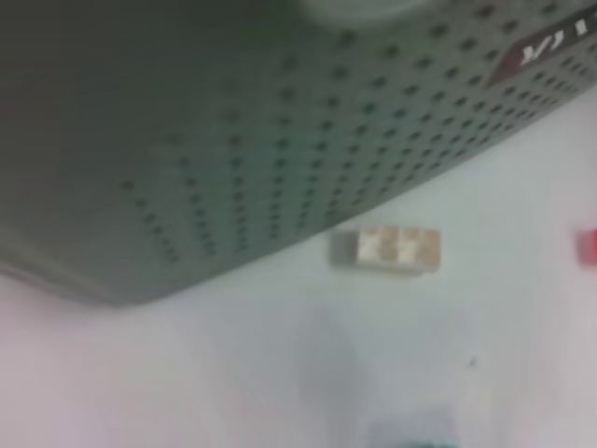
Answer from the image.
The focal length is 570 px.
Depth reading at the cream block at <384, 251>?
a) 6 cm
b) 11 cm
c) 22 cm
c
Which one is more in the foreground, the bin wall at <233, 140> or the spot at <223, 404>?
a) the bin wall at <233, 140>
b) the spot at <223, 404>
a
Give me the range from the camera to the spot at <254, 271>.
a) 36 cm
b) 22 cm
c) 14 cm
b
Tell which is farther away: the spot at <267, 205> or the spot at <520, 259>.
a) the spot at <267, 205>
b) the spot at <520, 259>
b
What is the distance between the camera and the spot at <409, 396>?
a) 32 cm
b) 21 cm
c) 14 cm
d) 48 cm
b
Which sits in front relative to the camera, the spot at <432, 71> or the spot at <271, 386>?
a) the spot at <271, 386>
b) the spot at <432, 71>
b
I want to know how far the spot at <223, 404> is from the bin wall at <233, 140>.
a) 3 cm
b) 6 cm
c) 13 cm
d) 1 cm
c
